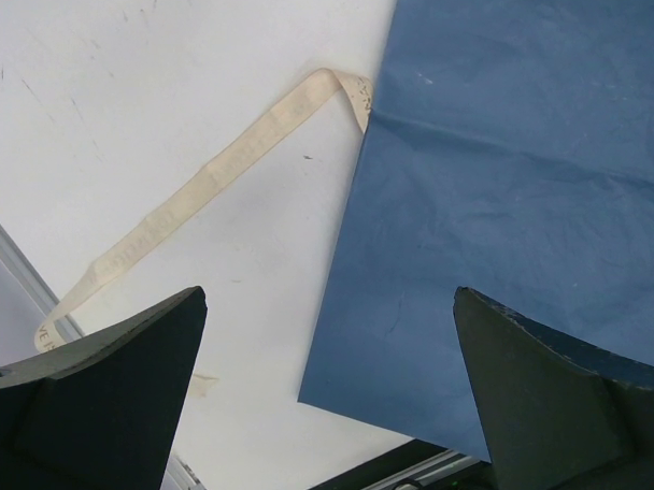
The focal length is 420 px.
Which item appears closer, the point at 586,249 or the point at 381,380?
the point at 586,249

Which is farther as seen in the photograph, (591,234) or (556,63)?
(591,234)

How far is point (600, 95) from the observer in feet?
0.948

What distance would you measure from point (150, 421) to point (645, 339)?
1.224 ft

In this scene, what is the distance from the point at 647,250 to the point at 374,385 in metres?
0.244

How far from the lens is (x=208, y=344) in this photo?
390 millimetres

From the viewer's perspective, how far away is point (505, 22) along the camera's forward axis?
11.42 inches

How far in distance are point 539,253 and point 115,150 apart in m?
0.363

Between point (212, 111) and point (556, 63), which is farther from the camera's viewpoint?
point (212, 111)

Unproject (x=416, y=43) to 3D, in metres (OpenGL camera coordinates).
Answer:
(0.067, 0.148, -0.304)

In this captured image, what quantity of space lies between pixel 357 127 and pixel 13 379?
0.958 feet

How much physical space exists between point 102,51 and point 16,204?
168mm

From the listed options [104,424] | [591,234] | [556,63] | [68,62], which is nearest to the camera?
[104,424]

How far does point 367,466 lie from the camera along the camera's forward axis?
396 millimetres

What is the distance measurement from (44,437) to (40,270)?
15.96 inches

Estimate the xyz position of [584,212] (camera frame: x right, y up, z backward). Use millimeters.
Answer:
(197, 25, -309)

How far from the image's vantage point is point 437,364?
356 mm

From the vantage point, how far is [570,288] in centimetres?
32.3

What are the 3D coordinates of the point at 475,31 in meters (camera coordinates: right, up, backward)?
(0.108, 0.153, -0.295)

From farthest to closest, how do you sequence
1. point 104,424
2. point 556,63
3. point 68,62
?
point 68,62 → point 556,63 → point 104,424

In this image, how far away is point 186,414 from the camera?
412 millimetres

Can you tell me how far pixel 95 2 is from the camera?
33.9cm

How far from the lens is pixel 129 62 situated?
34.4 cm
